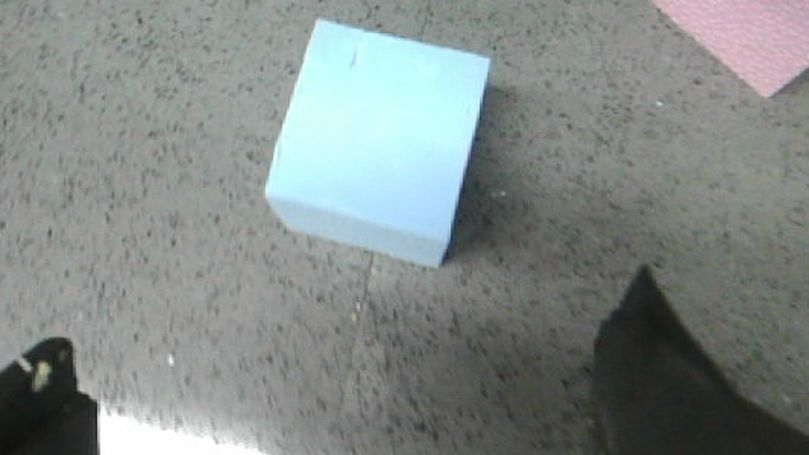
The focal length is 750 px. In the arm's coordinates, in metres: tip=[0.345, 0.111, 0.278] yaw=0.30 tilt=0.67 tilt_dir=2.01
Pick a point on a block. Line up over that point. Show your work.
Block: at (383, 112)
Where the gripper would land: (388, 405)
Error right in the image ≈ 0.004 m
Error up in the image ≈ 0.088 m
Image right, in the arm's axes = (cos(yaw), sin(yaw)) = (cos(0.30), sin(0.30)) = (0.955, 0.296)
Image up, in the arm's axes = (-sin(yaw), cos(yaw)) = (-0.296, 0.955)
Move = error right · image right + error up · image up = 0.004 · (0.955, 0.296) + 0.088 · (-0.296, 0.955) = (-0.022, 0.085) m
Goal = tip + move = (0.345, 0.111) + (-0.022, 0.085) = (0.323, 0.196) m
Distance to move = √((-0.022)² + 0.085²) = 0.088 m
Already lined up (within 0.02 m)? 0.088 ≥ 0.02, so no
